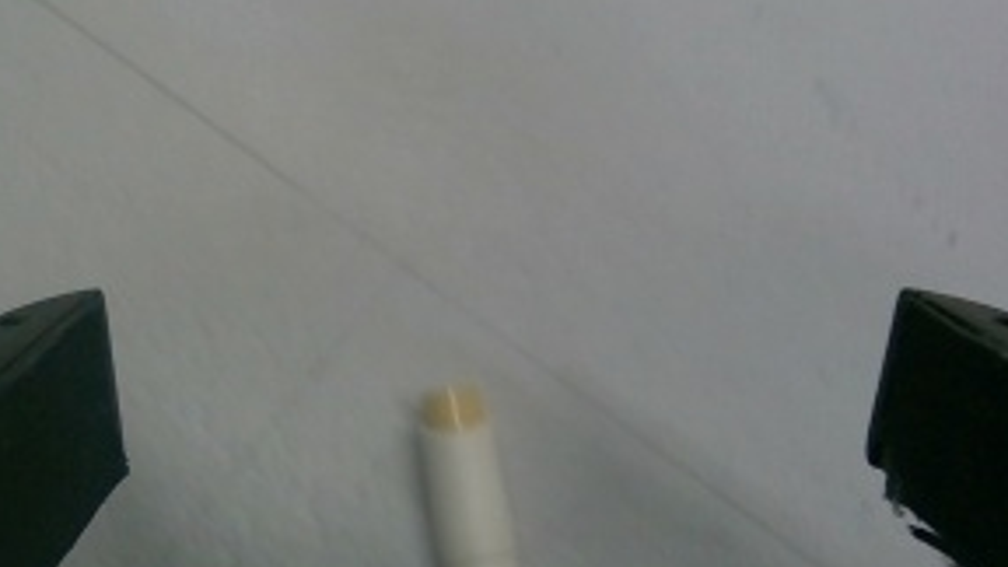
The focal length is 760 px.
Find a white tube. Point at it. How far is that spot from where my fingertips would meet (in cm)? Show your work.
Where the fingertips would meet: pixel (482, 313), depth: about 11.2 cm
White tube: pixel (470, 540), depth: about 13.2 cm
Forward = object depth - fingertip depth = 13.2 - 11.2 = 2.0 cm
Right of the fingertips: about 0.0 cm
Down from the fingertips: about 4.1 cm
Total distance = sqrt(forward^2 + right^2 + down^2) = sqrt(2.0^2 + 0.0^2 + 4.1^2) = 4.6 cm
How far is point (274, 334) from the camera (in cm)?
14.6
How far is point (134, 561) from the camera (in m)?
0.132
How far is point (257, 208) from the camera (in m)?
0.155
